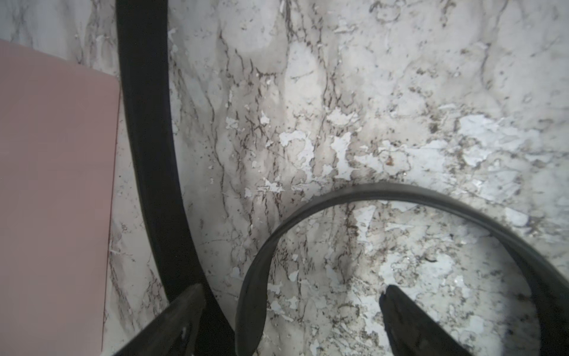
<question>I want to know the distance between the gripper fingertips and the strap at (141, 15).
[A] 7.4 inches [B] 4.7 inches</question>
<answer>[A]</answer>
